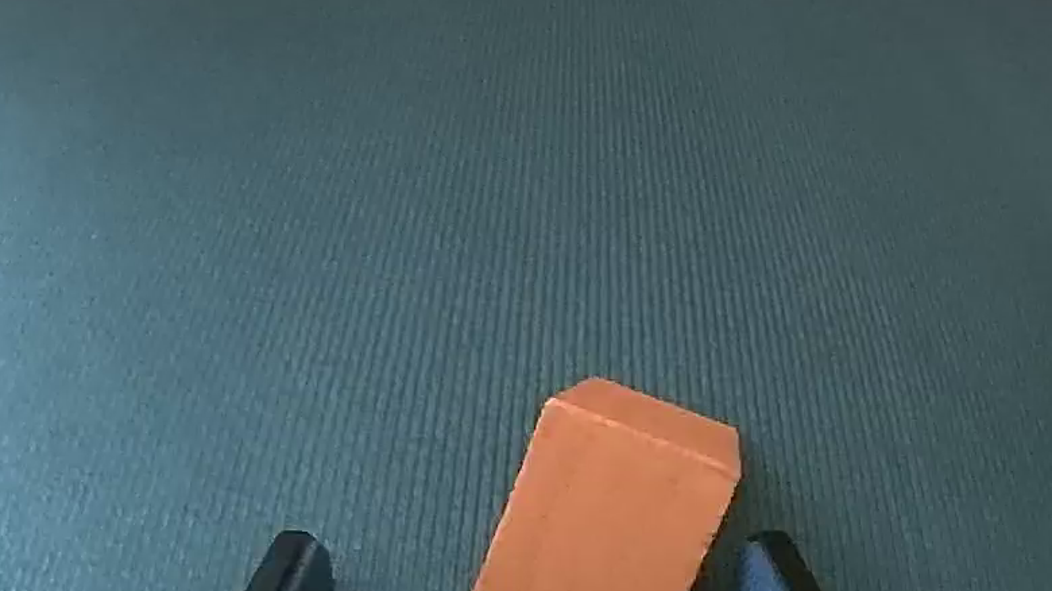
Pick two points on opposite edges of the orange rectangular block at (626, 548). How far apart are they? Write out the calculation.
True span ≈ 3.1 cm
Edge pixels: (506, 502), (699, 576)
Apparent span = √((699 - 506)² + (576 - 502)²) = 207 px
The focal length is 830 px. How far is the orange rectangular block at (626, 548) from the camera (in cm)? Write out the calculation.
Depth = focal length × true span / apparent span = 830 × 3.1 / 207 = 12.4 cm
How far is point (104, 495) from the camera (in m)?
0.14
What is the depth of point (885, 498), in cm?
15.2
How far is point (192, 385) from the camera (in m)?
0.15
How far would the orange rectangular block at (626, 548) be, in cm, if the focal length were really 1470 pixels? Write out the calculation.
Depth = focal length × true span / apparent span = 1470 × 3.1 / 207 = 22.0 cm
